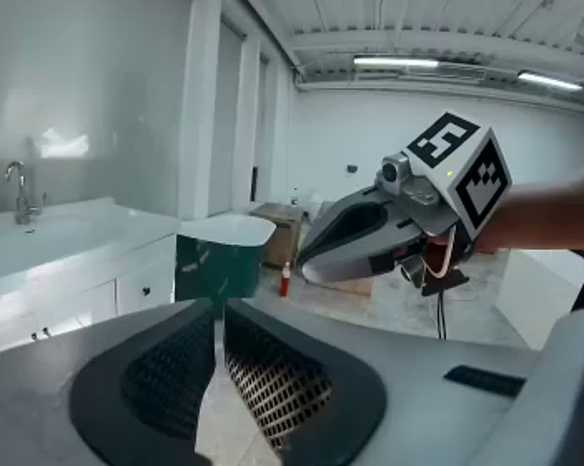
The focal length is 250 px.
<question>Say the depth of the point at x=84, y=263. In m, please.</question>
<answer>It's 0.544 meters away.</answer>
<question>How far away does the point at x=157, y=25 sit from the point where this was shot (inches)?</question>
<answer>I'd estimate 45.1 inches.</answer>
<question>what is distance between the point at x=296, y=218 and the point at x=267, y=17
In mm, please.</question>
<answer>Around 2225 millimeters.</answer>
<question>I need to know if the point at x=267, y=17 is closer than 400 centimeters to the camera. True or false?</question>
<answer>true</answer>
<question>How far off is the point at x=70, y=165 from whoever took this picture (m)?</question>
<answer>That's 0.873 meters.</answer>
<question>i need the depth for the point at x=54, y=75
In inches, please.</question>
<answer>It's roughly 25.1 inches from the lens.</answer>
